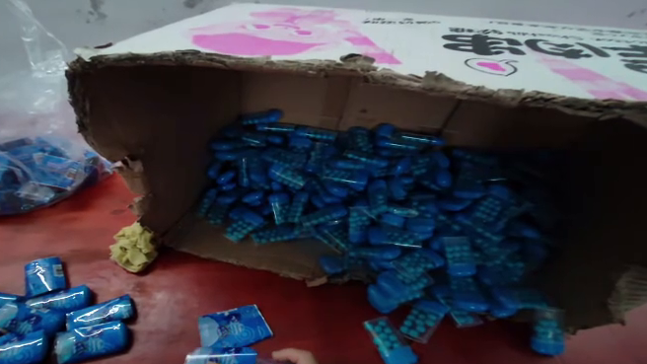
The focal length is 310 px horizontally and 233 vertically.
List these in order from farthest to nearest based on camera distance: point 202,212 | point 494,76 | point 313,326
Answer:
1. point 202,212
2. point 313,326
3. point 494,76

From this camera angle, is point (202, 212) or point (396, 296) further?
point (202, 212)

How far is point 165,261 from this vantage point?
41.6 cm

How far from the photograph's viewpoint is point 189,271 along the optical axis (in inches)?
16.07

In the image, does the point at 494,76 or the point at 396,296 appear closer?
the point at 494,76

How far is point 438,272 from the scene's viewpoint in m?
0.43

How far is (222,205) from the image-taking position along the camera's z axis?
501 mm

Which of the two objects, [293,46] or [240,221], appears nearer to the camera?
[293,46]

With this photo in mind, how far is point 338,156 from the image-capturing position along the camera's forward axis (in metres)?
0.49

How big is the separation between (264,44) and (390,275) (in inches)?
14.70

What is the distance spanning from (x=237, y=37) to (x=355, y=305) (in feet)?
1.38

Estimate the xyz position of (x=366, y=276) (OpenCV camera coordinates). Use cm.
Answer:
(5.8, 17.9, 43.7)

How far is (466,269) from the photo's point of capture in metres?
0.45

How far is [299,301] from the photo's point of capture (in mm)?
393

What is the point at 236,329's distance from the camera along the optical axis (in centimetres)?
34.2

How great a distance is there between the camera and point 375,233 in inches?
17.71

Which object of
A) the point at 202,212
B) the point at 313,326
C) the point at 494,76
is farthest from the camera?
the point at 202,212

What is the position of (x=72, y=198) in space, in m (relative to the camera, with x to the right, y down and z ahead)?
(-0.468, 0.040, 0.510)

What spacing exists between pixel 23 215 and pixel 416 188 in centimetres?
66.3

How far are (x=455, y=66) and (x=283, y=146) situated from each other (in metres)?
0.33

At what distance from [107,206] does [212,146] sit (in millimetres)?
258

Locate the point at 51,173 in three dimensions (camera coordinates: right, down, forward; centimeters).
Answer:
(-44.0, -1.9, 44.2)

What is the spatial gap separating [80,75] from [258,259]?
1.161ft
